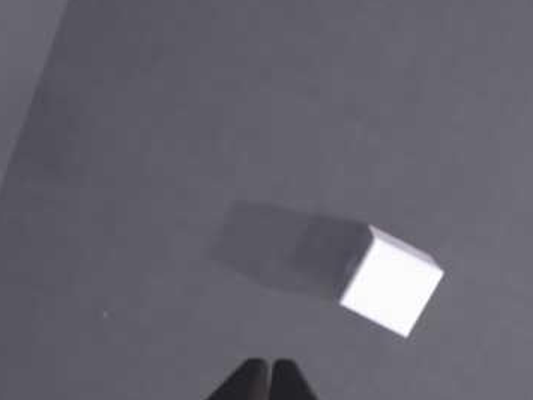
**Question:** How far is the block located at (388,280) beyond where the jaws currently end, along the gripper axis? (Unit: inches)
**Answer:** about 3.9 in

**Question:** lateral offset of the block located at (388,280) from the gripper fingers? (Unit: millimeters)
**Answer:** 44 mm to the right

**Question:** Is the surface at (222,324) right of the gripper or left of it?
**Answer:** left

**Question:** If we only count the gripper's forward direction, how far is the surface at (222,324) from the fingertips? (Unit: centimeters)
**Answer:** about 13.6 cm

